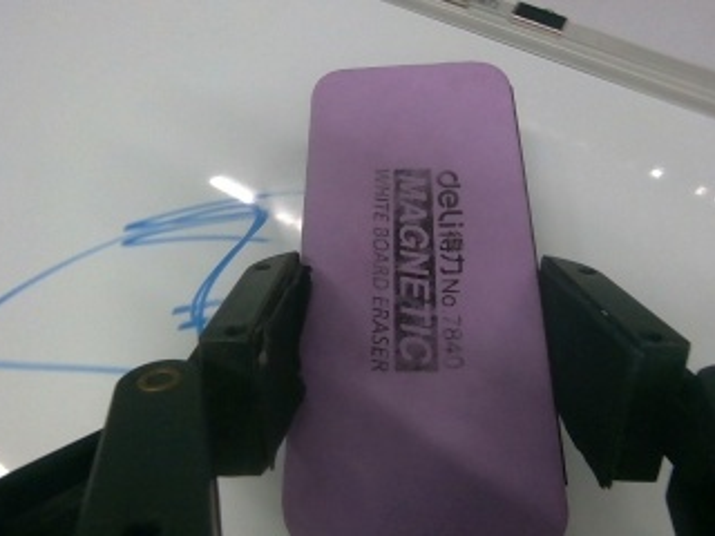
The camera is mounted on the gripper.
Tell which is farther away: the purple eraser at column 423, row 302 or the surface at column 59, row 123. surface at column 59, row 123
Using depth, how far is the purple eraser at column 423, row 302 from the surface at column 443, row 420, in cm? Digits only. 2.0
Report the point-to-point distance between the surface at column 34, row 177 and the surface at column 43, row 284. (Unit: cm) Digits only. 3.8
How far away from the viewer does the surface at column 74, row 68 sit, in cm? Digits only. 16.8
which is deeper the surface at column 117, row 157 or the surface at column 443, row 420 surface at column 117, row 157
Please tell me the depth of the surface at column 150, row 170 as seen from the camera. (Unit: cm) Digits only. 15.0
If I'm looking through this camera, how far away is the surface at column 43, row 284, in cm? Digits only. 13.7
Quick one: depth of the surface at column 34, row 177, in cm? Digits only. 15.1
